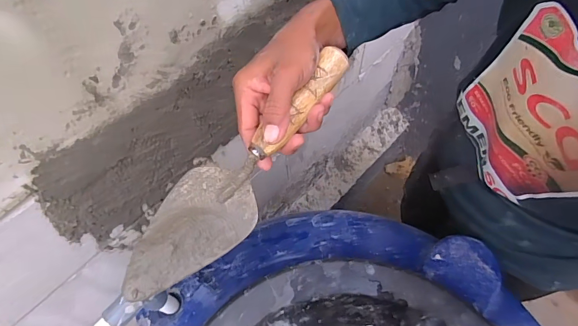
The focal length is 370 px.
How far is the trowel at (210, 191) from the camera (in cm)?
38.1
